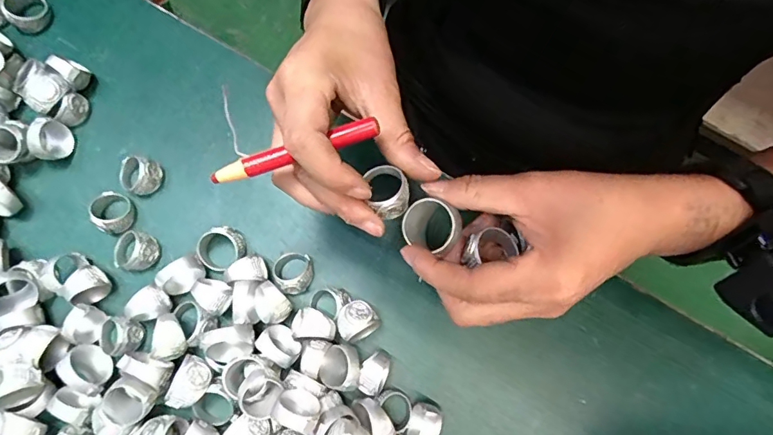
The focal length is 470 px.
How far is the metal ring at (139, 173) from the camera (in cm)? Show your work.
Edge pixels: (118, 175), (164, 175)
True size ≈ 3.0 cm
Size in pixels = 164 - 118 = 46 px
Distance from the camera = focal length × true size / size in pixels = 470 × 3.0 / 46 = 30.7 cm
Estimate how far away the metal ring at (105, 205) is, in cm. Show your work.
Edge pixels: (88, 212), (136, 212)
True size ≈ 3.1 cm
Size in pixels = 136 - 88 = 48 px
Distance from the camera = focal length × true size / size in pixels = 470 × 3.1 / 48 = 30.4 cm
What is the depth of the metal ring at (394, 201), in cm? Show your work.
Edge pixels: (386, 164), (386, 220)
True size ≈ 2.6 cm
Size in pixels = 220 - 164 = 56 px
Distance from the camera = focal length × true size / size in pixels = 470 × 2.6 / 56 = 21.8 cm
